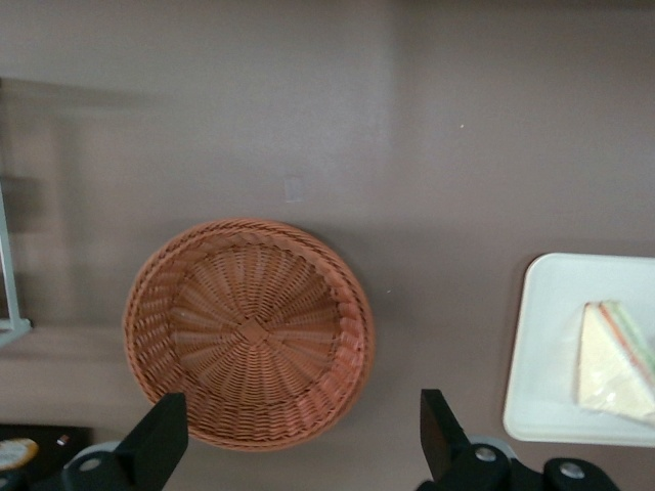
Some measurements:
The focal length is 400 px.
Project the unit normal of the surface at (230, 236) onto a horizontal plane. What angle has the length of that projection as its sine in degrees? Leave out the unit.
60
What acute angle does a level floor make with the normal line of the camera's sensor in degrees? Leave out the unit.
80
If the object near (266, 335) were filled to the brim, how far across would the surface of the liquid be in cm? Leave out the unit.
27
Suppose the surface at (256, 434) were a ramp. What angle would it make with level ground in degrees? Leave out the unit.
58
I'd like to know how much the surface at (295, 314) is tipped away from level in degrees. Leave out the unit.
1
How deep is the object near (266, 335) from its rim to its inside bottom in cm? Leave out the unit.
5
